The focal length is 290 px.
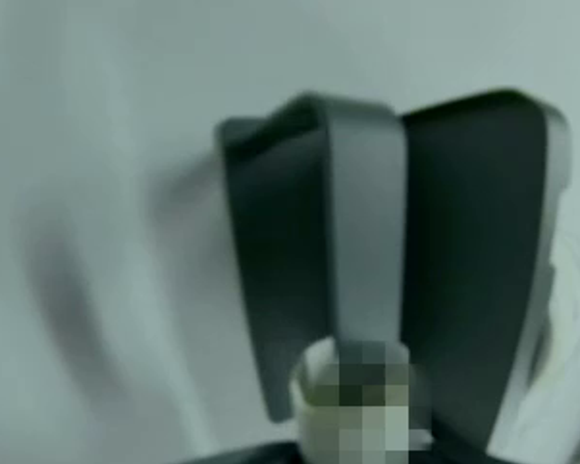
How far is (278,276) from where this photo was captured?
0.468 feet

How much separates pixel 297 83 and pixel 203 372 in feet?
0.492

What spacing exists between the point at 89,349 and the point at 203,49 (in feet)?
0.465

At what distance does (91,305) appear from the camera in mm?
120

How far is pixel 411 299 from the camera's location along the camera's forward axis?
5.18 inches

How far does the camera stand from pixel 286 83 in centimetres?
13.8

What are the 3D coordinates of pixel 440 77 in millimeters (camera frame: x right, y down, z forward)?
(89, -103, 165)

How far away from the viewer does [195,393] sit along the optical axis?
0.138 metres

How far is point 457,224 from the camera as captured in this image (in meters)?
0.103

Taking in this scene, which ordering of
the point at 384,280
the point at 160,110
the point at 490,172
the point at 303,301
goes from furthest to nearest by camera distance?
the point at 303,301
the point at 160,110
the point at 490,172
the point at 384,280

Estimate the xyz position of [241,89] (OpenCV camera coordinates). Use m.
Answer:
(-0.023, -0.064, 0.132)

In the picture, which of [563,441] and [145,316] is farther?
[563,441]

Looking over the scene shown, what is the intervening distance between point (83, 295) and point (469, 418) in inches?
7.20

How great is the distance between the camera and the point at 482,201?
0.091 meters

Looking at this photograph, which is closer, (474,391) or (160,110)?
(474,391)

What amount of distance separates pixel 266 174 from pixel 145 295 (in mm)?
77

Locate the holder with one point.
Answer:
(399, 253)

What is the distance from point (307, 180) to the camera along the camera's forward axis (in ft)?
0.462
